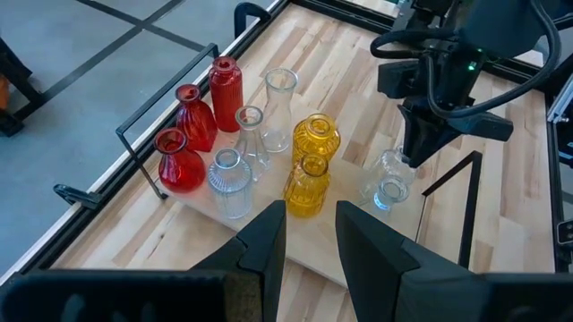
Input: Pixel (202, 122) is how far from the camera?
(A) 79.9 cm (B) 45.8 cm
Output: B
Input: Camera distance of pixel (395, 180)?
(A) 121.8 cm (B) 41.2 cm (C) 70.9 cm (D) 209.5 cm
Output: B
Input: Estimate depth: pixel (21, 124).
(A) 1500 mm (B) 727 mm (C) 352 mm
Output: A
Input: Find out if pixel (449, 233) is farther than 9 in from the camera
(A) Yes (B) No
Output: A
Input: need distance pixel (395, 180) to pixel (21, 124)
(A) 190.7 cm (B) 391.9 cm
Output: A
